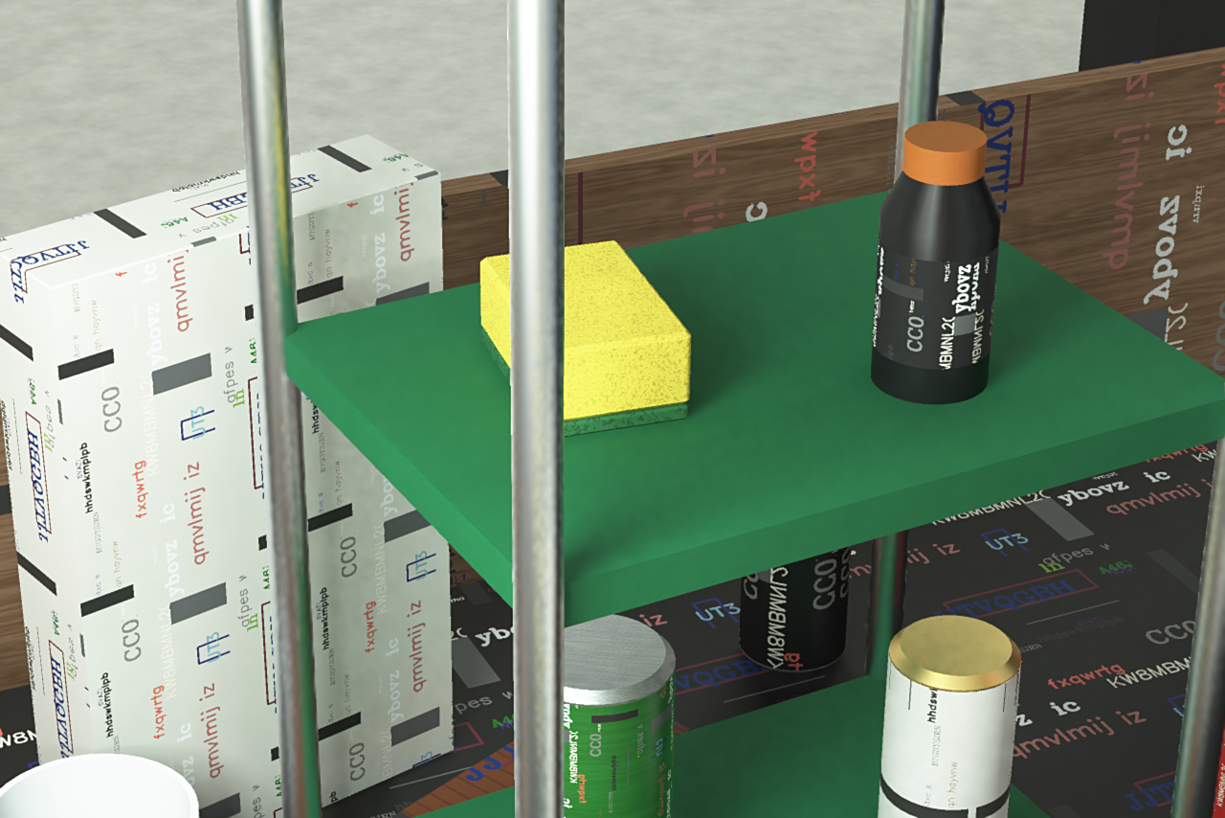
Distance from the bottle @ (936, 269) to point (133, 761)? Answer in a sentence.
The distance separating point (133, 761) and the bottle @ (936, 269) is roughly 39.9cm.
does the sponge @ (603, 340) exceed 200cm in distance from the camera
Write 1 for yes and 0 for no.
0
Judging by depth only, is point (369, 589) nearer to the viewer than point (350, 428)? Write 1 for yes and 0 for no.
0
